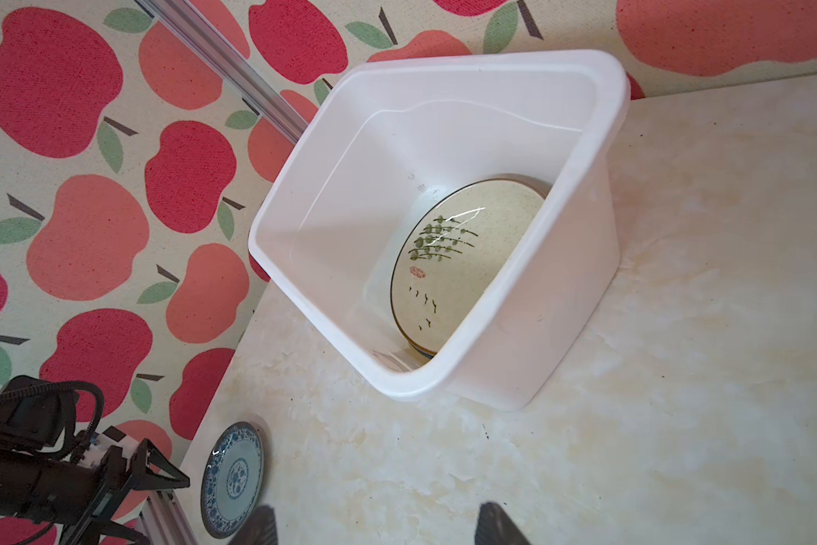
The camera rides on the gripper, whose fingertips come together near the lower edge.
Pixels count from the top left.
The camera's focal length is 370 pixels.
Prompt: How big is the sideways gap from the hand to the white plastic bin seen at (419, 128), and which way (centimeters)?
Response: right: 5.5cm

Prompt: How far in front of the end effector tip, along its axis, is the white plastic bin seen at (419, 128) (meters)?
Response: approx. 0.399m

